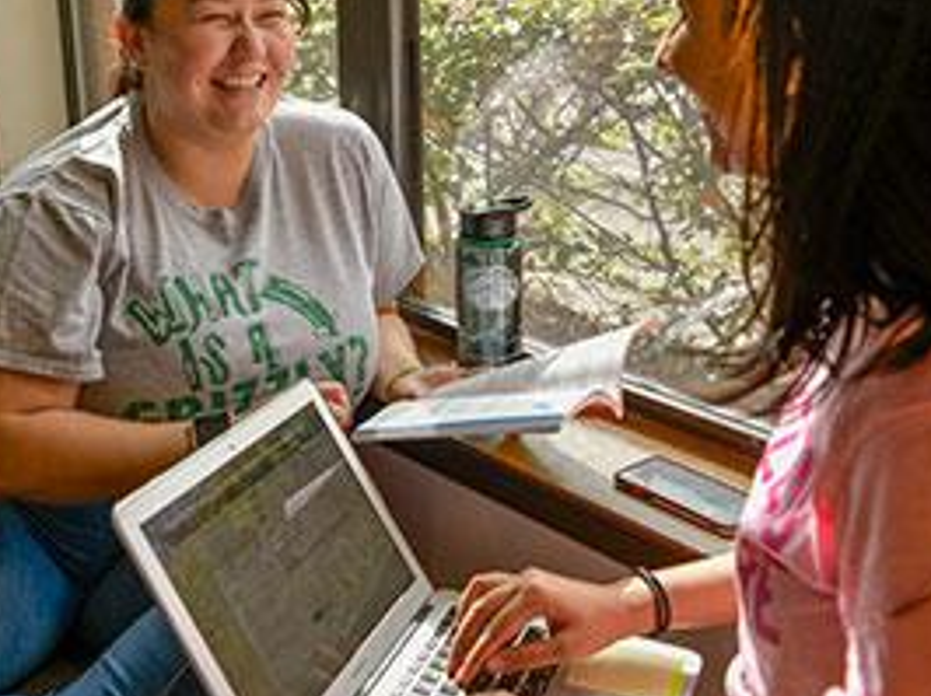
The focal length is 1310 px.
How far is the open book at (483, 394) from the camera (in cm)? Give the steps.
Edge pixels: (353, 435), (631, 348)
True size across the view: about 28.4 cm
Size in pixels = sqrt((631 - 353)^2 + (435 - 348)^2) = 291 px
Distance from the camera = focal length * true size / size in pixels = 1310 * 28.4 / 291 = 127.8 cm
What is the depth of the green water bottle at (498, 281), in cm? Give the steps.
Edge pixels: (494, 200), (485, 367)
True size across the view: about 19.8 cm
Size in pixels = sqrt((494 - 485)^2 + (367 - 200)^2) = 167 px
Distance from the camera = focal length * true size / size in pixels = 1310 * 19.8 / 167 = 155.3 cm
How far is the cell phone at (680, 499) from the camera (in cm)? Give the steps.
Edge pixels: (619, 468), (738, 524)
True size across the view: about 12.8 cm
Size in pixels = sqrt((738 - 619)^2 + (524 - 468)^2) = 132 px
Distance from the camera = focal length * true size / size in pixels = 1310 * 12.8 / 132 = 127.0 cm
